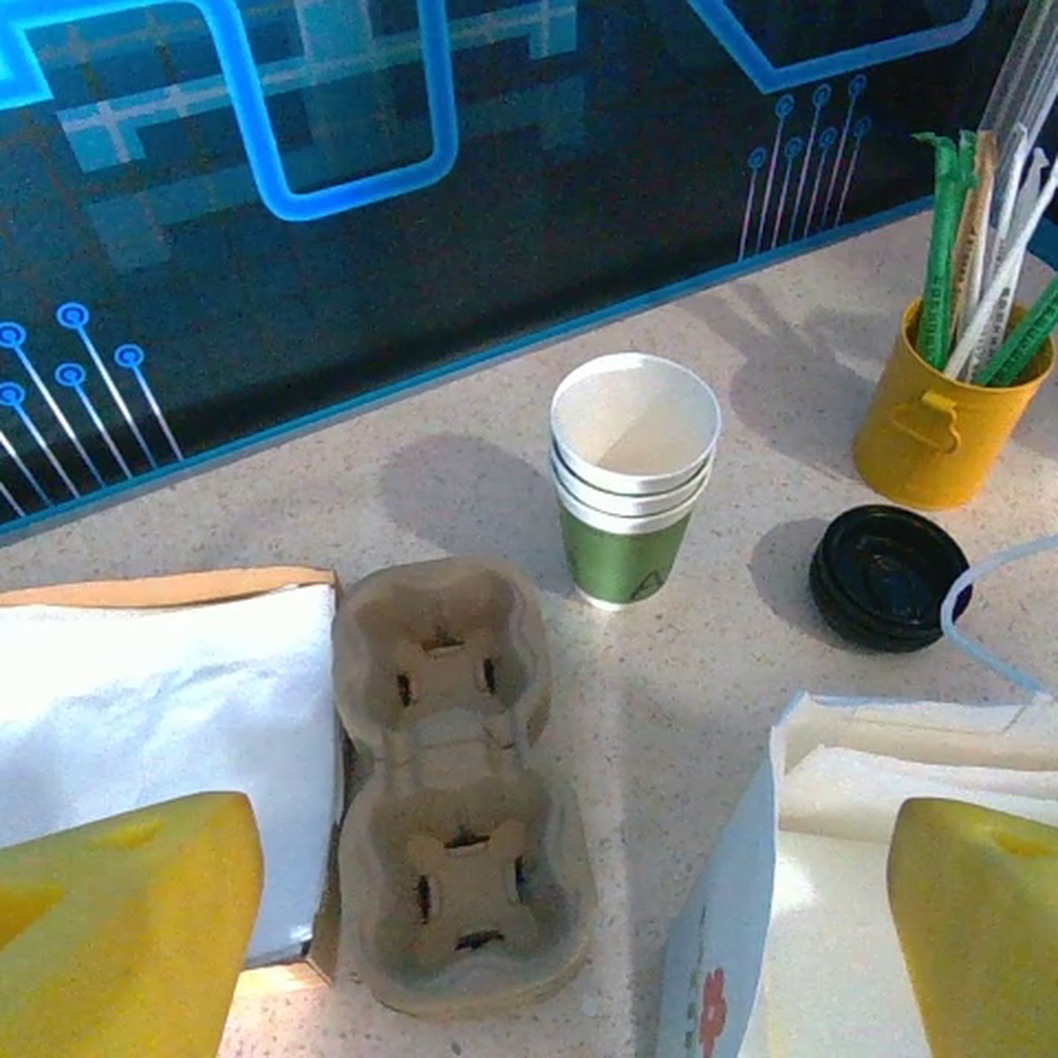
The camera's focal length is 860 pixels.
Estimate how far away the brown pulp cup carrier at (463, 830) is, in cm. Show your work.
Physical size: about 21.6 cm
Edge pixels: (446, 560), (475, 1015)
Apparent size = sqrt((475 - 446)^2 + (1015 - 560)^2) = 456 px
Distance = focal length * physical size / apparent size = 860 * 21.6 / 456 = 40.7 cm
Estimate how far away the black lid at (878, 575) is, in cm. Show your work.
Physical size: about 8.2 cm
Edge pixels: (817, 552), (942, 600)
Apparent size = sqrt((942 - 817)^2 + (600 - 552)^2) = 134 px
Distance = focal length * physical size / apparent size = 860 * 8.2 / 134 = 52.6 cm
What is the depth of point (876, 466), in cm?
58.6
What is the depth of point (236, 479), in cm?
60.1
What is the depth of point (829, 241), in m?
0.788
